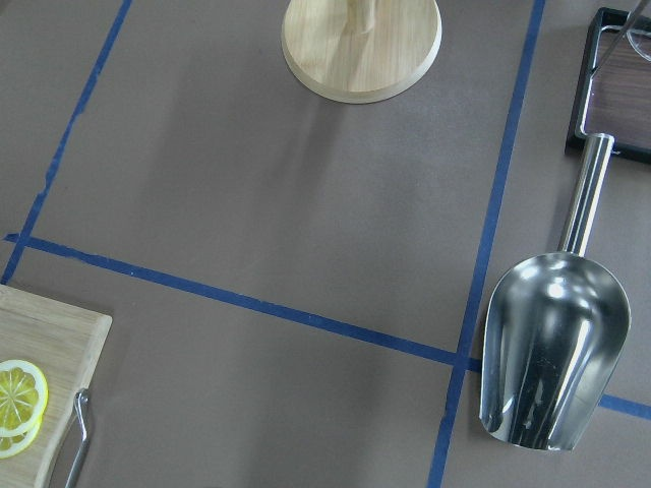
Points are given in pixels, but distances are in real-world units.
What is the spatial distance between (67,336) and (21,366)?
0.136 feet

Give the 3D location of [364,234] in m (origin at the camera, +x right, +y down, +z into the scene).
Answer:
(0.033, -0.007, 0.404)

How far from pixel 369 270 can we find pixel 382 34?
22.2 centimetres

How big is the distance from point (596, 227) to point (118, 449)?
16.98 inches

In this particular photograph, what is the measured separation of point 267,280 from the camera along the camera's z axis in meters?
0.402

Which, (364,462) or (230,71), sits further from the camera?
(230,71)

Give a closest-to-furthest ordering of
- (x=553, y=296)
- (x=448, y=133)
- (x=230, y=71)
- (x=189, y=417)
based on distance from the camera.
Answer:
(x=553, y=296) < (x=189, y=417) < (x=448, y=133) < (x=230, y=71)

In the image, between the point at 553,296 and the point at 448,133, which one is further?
the point at 448,133

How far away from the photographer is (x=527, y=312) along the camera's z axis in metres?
0.352

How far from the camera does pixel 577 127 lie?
40.0cm

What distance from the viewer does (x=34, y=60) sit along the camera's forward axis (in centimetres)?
47.5

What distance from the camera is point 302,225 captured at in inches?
16.17

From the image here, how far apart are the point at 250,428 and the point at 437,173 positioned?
0.264 metres

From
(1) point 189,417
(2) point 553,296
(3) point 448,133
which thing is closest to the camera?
(2) point 553,296

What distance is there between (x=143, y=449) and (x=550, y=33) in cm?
51.0

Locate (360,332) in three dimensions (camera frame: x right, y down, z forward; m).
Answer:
(0.028, 0.074, 0.385)

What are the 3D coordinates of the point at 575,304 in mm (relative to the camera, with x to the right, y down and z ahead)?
(181, 45, 343)

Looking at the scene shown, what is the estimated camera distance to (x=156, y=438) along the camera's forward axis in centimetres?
37.8

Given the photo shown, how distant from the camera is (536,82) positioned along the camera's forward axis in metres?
0.426

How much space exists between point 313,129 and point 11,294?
299 mm

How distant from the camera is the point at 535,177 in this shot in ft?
1.327

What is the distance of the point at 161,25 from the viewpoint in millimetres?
472

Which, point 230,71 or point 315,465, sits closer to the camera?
point 315,465
